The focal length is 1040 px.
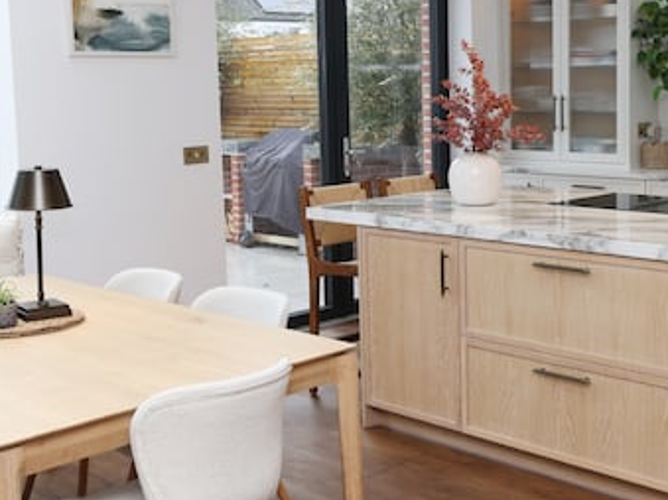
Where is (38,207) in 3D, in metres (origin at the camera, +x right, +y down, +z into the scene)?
(-0.83, -0.12, 3.05)

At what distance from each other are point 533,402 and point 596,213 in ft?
2.51

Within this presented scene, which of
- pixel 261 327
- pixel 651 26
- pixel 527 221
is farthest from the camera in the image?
pixel 651 26

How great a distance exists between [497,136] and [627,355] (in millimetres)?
1208

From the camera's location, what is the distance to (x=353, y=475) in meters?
2.76

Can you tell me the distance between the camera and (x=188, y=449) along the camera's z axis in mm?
2269

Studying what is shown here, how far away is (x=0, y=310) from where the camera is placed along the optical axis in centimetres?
316

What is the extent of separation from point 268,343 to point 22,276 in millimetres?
1812

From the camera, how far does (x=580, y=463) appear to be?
11.6 feet

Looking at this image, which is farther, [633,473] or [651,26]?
[651,26]

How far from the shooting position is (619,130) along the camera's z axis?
616cm

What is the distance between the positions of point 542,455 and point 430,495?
0.42 meters

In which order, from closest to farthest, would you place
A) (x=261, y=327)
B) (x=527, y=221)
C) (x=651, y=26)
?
(x=261, y=327) → (x=527, y=221) → (x=651, y=26)

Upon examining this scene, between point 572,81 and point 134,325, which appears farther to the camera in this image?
point 572,81

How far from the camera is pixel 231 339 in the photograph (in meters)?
2.93

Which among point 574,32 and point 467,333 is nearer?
point 467,333

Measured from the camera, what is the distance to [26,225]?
470 cm

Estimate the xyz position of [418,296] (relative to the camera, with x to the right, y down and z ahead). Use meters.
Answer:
(0.33, 0.18, 4.01)

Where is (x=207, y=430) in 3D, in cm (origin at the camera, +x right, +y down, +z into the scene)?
(-26, 38, 227)

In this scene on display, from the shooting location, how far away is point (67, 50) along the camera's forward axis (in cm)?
482

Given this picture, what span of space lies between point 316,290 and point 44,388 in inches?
105

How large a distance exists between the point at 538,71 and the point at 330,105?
1440mm

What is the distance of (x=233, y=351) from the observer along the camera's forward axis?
281 cm
